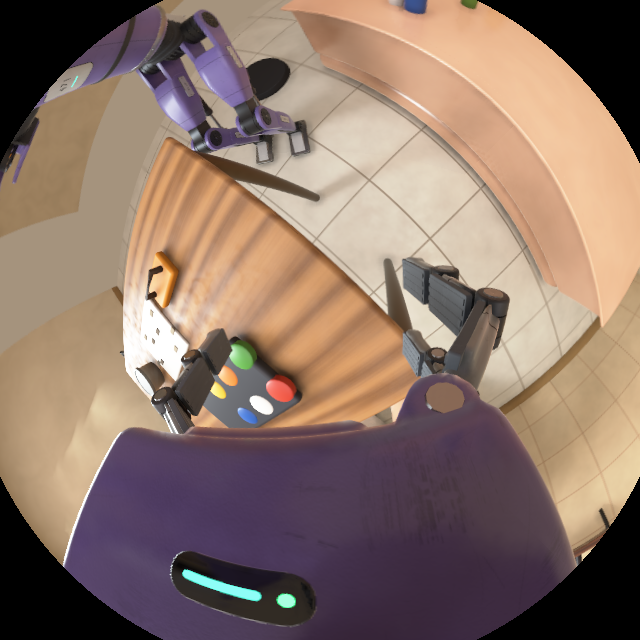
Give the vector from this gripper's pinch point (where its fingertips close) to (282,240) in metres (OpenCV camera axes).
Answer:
(-0.037, -0.094, 0.083)

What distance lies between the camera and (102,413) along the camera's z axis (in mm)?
1027

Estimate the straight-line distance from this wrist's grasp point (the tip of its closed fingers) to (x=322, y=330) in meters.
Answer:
0.119

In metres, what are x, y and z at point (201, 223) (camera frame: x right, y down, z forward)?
(-0.164, -0.134, 0.246)

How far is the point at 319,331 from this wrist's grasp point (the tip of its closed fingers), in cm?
12.0

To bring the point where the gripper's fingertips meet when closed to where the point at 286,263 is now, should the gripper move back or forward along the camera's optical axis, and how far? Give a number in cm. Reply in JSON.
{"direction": "forward", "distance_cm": 9.4}

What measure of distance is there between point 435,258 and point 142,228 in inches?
43.51

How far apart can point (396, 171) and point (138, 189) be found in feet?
6.740

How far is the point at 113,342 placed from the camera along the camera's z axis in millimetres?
1457

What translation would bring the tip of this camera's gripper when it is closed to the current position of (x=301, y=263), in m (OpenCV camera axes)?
(-0.016, -0.067, 0.089)

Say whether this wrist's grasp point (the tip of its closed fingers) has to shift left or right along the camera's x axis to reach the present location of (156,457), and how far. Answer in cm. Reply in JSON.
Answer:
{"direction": "left", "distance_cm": 2.5}

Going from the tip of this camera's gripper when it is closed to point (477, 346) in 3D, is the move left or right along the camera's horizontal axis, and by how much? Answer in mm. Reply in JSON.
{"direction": "right", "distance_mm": 46}

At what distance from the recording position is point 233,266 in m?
0.261

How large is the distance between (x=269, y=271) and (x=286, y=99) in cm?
123.5

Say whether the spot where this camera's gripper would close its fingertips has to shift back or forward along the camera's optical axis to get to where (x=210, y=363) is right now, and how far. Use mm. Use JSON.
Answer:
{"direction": "back", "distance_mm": 23}

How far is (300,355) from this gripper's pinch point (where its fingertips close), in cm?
15.2

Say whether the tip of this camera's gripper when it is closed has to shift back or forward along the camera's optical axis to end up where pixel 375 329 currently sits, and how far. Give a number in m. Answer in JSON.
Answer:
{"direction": "forward", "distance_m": 0.099}

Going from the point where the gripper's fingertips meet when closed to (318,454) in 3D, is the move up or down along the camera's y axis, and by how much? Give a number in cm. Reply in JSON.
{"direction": "down", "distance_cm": 1.6}

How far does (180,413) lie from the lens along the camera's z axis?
0.075 meters

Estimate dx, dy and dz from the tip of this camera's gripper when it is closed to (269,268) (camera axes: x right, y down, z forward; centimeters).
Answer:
(-5.6, -6.6, 10.2)
